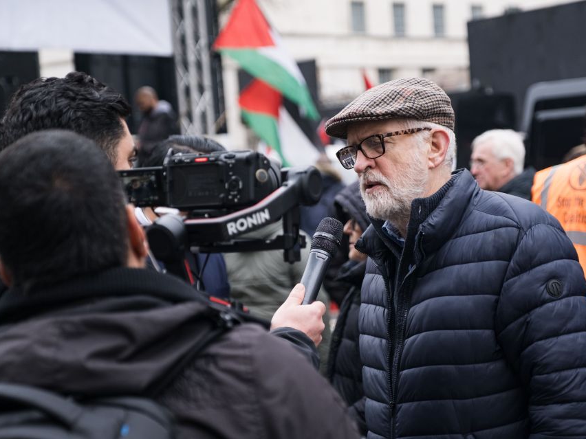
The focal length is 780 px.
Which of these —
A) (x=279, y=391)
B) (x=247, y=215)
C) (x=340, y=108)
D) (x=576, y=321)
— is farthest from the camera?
(x=340, y=108)

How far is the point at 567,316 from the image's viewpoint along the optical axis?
2.10 m

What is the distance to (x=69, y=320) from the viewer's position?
3.92 feet

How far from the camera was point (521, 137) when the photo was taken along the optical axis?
233 inches

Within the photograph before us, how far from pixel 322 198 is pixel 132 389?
529 centimetres

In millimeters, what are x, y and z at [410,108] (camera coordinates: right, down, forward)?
(349, -329, 2310)

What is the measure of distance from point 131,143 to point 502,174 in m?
3.40

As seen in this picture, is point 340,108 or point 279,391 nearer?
point 279,391

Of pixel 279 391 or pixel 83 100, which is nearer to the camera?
pixel 279 391

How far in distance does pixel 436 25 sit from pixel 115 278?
38336 mm

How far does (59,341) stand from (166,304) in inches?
7.4

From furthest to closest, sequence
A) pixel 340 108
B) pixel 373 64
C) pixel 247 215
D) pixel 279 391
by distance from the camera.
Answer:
pixel 373 64 → pixel 340 108 → pixel 247 215 → pixel 279 391

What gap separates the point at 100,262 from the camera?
1.28 m

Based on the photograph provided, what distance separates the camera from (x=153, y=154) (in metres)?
3.40

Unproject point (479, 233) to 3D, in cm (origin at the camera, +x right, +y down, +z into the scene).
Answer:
(54, 4, 225)

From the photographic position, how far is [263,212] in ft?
5.93

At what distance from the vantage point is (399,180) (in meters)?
2.37

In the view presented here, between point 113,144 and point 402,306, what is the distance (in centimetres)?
99

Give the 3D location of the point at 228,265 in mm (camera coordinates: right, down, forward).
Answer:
(-323, 231, 3926)

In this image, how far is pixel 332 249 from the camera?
1971 millimetres

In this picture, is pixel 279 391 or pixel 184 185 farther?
pixel 184 185

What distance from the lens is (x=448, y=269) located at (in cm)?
226

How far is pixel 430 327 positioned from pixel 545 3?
39630 millimetres
